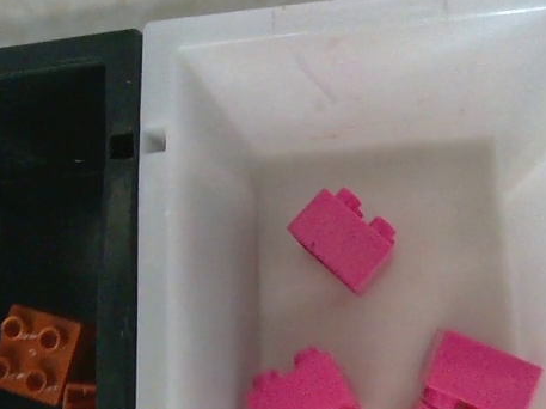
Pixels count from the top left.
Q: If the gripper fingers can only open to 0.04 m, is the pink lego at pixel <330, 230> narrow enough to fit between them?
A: Yes
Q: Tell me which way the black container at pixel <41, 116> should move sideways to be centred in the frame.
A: Right
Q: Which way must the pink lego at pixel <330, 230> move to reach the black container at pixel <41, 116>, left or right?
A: Left
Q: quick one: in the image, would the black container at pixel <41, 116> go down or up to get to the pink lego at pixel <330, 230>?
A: Down
